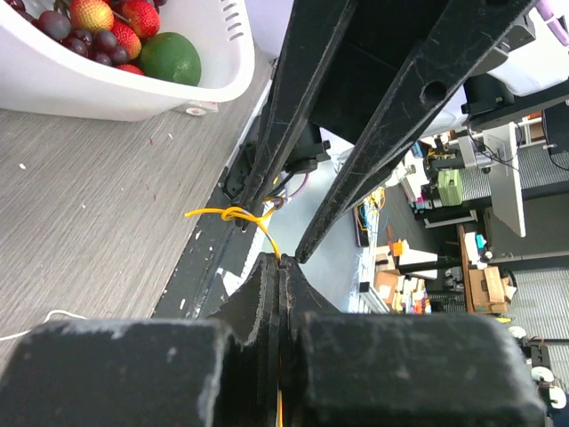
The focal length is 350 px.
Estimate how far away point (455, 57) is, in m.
0.117
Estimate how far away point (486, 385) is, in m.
0.030
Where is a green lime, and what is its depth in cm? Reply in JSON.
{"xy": [169, 55], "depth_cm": 36.4}
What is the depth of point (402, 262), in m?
3.511
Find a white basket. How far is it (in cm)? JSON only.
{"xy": [46, 79], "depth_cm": 24.8}
